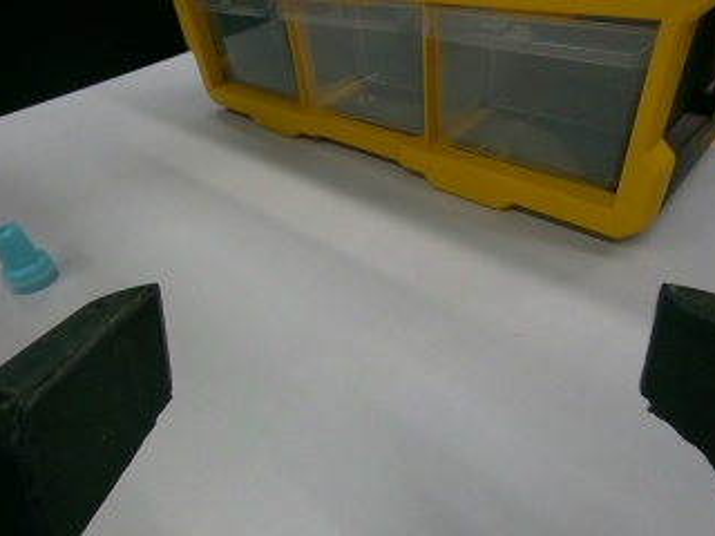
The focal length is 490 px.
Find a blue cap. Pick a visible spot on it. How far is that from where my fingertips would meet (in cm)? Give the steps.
Where the fingertips would meet: pixel (399, 295), depth: about 11.2 cm
Blue cap: pixel (32, 273), depth: about 27.4 cm
Ahead = object depth - fingertip depth = 27.4 - 11.2 = 16.2 cm
Right of the fingertips: about -19.5 cm
Down from the fingertips: about -0.3 cm
Total distance = sqrt(ahead^2 + right^2 + down^2) = sqrt(16.2^2 + (-19.5)^2 + (-0.3)^2) = 25.4 cm
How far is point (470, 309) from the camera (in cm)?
22.9
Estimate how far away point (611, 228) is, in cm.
24.1
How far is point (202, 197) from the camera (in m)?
0.341
